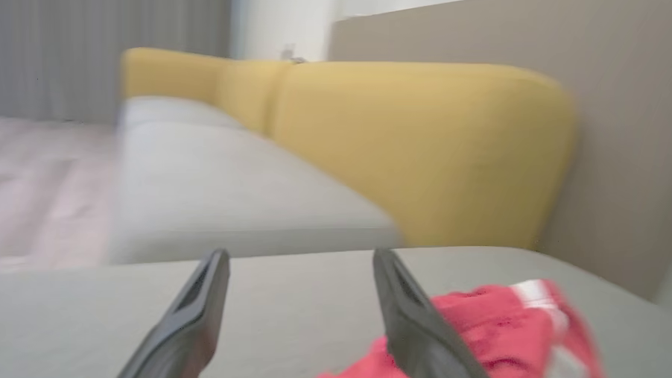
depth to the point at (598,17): 854 mm
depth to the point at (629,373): 360 mm
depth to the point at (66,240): 1068 mm
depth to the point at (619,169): 798 mm
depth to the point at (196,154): 957 mm
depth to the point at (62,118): 2881 mm
